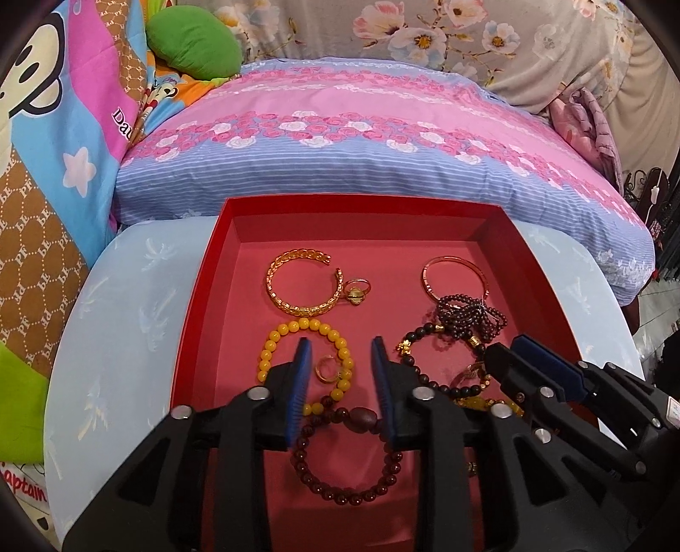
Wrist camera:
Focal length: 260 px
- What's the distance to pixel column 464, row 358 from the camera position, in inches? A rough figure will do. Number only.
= 6
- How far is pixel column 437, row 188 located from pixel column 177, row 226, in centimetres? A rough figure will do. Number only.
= 29
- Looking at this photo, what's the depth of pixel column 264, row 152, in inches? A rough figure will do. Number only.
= 10
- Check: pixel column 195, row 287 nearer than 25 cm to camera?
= yes
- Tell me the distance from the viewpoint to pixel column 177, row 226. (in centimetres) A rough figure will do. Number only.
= 23
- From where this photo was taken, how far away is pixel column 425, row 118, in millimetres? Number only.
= 379
